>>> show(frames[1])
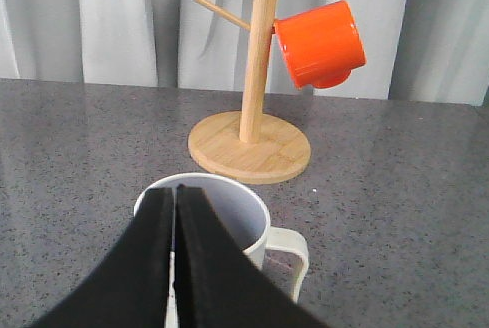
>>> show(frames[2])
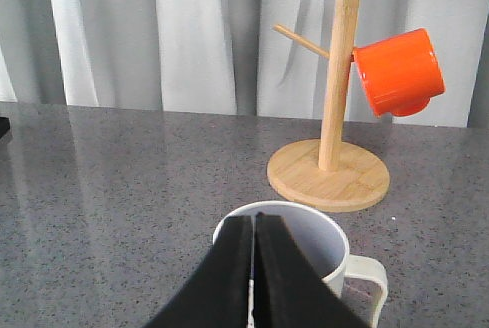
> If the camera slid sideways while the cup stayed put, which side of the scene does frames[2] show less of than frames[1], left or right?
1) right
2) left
1
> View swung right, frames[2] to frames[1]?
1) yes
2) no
1
